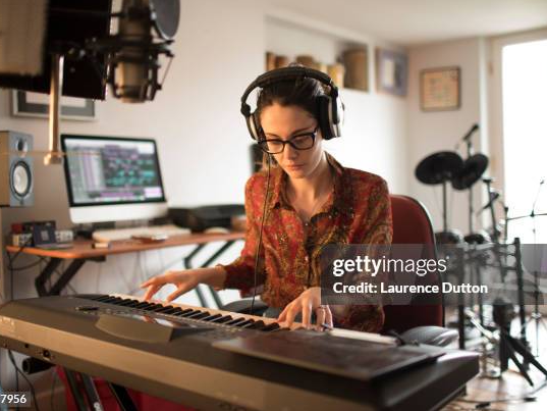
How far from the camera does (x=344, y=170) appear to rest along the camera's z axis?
1.67 m

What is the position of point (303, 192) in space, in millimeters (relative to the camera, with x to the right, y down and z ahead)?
(88, -40, 1719)

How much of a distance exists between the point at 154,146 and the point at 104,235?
68cm

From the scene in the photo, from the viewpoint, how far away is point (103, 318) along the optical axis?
109 cm

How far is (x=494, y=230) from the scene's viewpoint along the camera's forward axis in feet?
13.2

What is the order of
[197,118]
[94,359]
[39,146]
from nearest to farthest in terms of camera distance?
[94,359], [39,146], [197,118]

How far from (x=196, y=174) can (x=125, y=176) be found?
809mm

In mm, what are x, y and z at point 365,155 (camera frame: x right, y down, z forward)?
(891, -485, 5584)

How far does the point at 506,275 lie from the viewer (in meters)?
2.95

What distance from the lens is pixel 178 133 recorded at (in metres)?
3.68

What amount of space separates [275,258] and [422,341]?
522mm

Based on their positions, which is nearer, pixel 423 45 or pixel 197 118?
pixel 197 118

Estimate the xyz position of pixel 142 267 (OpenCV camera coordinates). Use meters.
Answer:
(-0.79, 0.37, 3.43)

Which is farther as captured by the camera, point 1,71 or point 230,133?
point 230,133

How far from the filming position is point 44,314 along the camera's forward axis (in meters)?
1.21

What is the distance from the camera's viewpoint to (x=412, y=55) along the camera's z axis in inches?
245

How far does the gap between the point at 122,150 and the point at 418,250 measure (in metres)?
1.91

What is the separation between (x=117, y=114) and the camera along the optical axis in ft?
10.8

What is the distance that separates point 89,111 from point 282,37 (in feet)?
7.40

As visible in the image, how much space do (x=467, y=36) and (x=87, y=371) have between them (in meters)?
5.59

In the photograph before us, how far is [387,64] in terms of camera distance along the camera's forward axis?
5896 mm

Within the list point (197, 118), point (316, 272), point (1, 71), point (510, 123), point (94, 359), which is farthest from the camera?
point (510, 123)

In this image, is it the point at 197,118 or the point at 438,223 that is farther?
the point at 438,223
